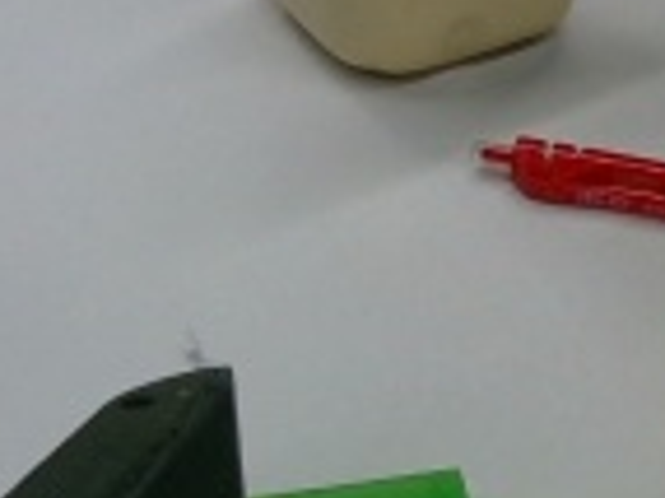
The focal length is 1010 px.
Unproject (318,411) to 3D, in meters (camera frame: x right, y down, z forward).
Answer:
(-0.002, 0.034, 0.214)

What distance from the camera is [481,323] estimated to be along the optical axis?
23.0cm

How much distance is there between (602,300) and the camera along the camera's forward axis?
234mm

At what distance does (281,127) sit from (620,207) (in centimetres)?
9.8

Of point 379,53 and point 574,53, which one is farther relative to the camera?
point 574,53

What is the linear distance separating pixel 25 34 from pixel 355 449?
0.627ft

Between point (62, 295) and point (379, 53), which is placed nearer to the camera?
point (62, 295)

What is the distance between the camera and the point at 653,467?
196 mm

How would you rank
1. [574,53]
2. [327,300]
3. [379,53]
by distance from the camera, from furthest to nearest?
[574,53]
[379,53]
[327,300]

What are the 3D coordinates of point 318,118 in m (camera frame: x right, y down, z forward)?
(-0.002, -0.036, 0.296)

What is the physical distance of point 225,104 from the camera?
303 mm

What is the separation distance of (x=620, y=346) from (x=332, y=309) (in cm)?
6.7

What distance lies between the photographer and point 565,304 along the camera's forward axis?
0.23 metres

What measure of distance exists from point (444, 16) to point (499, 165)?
0.156 ft

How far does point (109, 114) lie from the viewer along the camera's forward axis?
0.991 ft

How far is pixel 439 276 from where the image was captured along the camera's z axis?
0.797ft

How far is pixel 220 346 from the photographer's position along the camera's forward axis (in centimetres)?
23.1

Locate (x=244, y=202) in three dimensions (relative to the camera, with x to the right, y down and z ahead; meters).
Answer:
(-0.021, -0.011, 0.269)

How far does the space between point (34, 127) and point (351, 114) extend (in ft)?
0.28

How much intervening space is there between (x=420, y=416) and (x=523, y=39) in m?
0.15

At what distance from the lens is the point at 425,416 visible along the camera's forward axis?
0.21 m

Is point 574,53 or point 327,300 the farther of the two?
point 574,53

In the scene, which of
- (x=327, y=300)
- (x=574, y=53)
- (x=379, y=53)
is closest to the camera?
(x=327, y=300)
